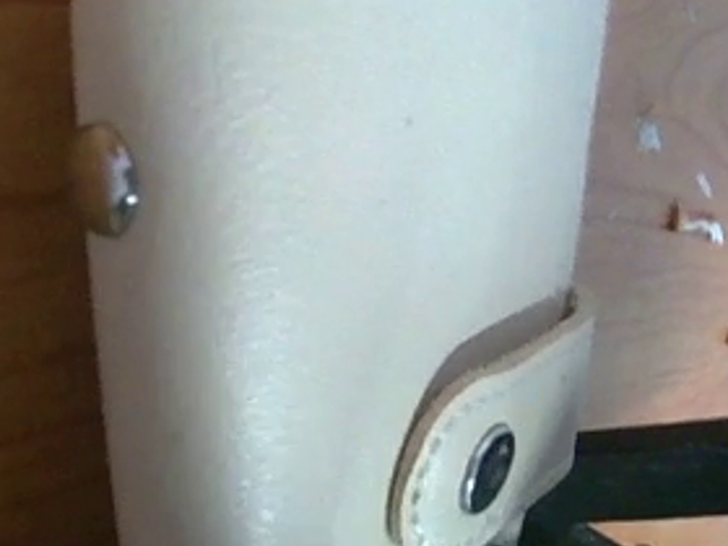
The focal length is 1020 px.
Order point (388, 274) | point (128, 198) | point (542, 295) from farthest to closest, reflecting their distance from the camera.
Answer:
point (542, 295), point (388, 274), point (128, 198)

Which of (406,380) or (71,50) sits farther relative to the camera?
(406,380)

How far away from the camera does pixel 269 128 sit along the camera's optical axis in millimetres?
64

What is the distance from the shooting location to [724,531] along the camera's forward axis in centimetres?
29.7

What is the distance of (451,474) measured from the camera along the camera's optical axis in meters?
0.100

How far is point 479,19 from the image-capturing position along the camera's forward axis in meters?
0.085

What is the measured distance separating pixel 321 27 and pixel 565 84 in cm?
4.6

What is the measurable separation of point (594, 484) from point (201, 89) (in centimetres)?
9.4

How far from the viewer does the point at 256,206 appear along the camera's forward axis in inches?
2.55

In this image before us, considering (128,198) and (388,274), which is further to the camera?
(388,274)

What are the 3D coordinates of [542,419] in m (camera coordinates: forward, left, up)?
(0.116, -0.019, -0.016)

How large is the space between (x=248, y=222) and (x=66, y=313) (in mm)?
20

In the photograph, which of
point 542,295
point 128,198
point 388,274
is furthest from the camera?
point 542,295

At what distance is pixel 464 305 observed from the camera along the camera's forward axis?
9.7 cm

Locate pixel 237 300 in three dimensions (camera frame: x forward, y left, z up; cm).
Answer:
(6.6, 0.8, -0.2)

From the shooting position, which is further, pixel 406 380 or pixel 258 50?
pixel 406 380

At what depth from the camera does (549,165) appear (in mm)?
107

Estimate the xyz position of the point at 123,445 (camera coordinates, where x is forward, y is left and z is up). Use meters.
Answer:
(0.070, 0.017, -0.012)

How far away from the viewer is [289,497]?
0.242ft

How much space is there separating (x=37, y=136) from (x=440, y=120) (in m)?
0.032

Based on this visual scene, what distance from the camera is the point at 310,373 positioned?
73mm
